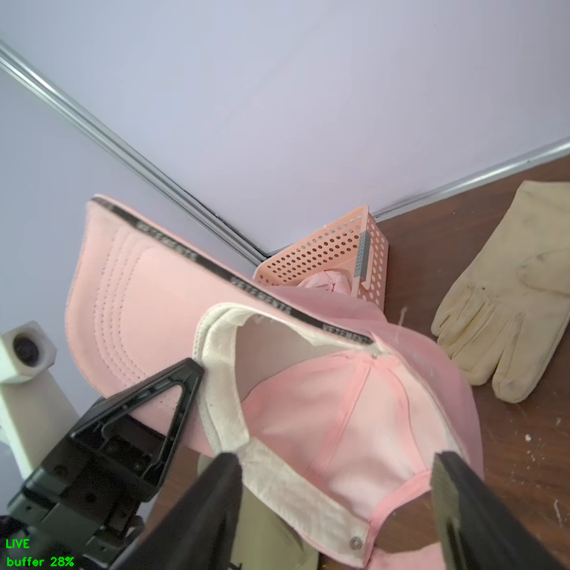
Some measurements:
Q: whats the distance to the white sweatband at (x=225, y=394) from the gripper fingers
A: About 14.2 centimetres straight-line.
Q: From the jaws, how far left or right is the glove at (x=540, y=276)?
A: Roughly 22.4 centimetres to the right for the glove at (x=540, y=276).
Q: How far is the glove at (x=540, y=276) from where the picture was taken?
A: Close to 33.0 centimetres.
